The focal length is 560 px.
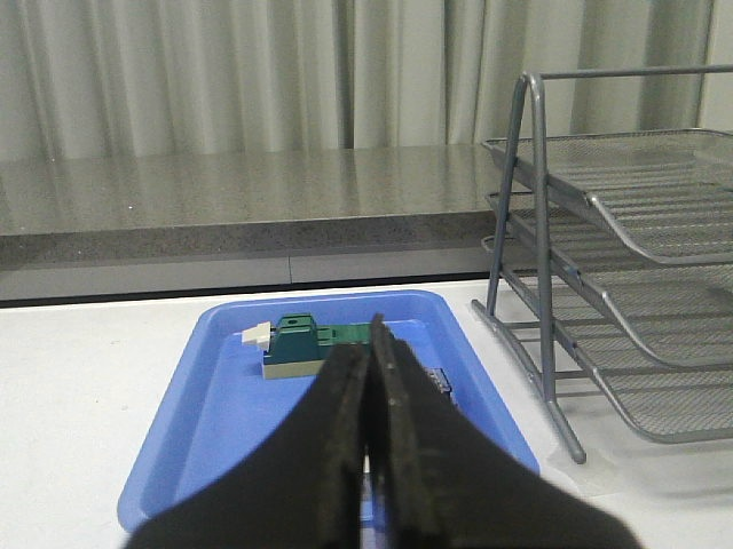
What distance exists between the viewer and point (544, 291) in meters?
0.444

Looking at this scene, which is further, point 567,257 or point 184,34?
point 184,34

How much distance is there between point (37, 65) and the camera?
114.9 centimetres

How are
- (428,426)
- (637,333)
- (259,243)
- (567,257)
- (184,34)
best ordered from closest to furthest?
1. (428,426)
2. (637,333)
3. (567,257)
4. (259,243)
5. (184,34)

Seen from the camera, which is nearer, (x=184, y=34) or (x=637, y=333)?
(x=637, y=333)

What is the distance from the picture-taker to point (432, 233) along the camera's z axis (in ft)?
2.388

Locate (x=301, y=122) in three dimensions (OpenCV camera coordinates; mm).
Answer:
(-143, -274, 1221)

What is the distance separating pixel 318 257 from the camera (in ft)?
2.388

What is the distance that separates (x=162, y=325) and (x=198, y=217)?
151mm

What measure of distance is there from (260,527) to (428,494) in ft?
0.062

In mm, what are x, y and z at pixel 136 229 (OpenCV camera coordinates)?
(-282, -24, 691)

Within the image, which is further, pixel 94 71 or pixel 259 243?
pixel 94 71

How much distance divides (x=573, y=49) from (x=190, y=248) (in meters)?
0.874

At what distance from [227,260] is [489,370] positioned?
0.361 m

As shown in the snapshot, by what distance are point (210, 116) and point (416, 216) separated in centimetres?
64.9

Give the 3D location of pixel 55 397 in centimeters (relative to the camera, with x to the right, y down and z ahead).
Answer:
(-28.3, 13.5, 51.4)

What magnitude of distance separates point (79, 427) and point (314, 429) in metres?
0.465

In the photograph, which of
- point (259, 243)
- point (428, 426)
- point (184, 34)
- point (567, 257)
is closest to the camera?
point (428, 426)

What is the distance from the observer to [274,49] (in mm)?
1134

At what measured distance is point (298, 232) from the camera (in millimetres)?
711

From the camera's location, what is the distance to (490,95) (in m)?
1.190

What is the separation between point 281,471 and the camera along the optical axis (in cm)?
7.2

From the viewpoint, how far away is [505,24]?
115.1 centimetres
